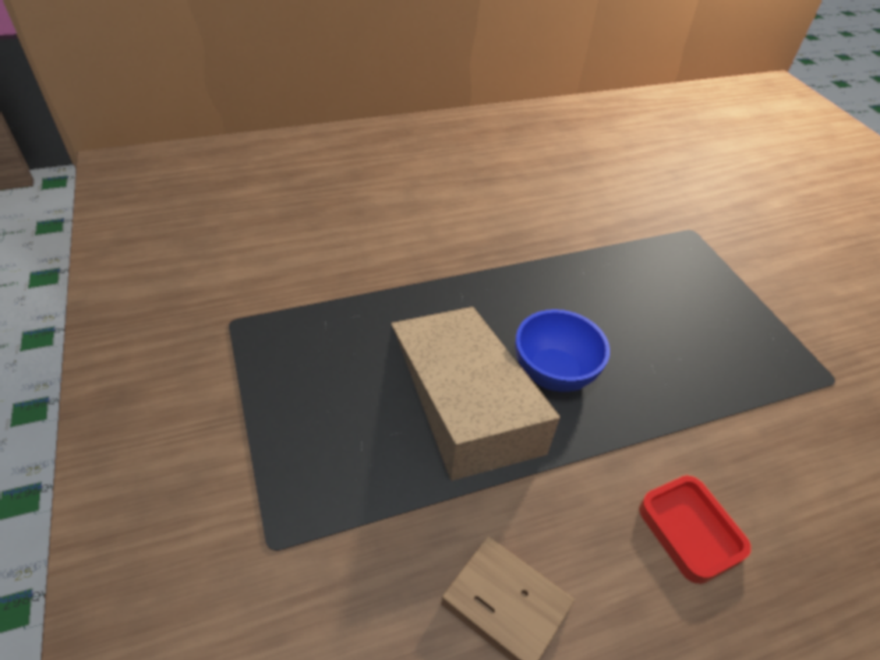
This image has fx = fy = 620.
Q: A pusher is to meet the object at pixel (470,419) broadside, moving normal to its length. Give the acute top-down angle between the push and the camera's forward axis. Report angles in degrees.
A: 72 deg
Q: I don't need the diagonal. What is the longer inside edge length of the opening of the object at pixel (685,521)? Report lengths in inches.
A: 2.7 in
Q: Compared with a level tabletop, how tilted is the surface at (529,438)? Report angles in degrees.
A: 90 deg
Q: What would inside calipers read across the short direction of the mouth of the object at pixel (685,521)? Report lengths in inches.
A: 2.0 in
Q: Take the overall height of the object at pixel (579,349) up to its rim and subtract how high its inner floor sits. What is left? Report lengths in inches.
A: 1.4 in
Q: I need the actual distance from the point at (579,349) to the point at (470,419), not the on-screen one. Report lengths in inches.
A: 6.9 in
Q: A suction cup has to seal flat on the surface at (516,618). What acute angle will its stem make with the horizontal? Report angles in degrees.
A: 90 deg
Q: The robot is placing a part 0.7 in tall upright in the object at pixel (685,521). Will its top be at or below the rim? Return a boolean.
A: false
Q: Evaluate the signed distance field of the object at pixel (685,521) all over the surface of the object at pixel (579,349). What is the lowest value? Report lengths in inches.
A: 4.4 in
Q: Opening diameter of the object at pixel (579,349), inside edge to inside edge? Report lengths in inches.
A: 3.3 in
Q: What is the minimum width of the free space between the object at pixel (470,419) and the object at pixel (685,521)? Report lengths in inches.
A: 3.5 in
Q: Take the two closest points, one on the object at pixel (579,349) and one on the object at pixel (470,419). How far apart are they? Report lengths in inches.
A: 0.2 in
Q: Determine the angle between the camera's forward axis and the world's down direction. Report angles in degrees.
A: 43 deg
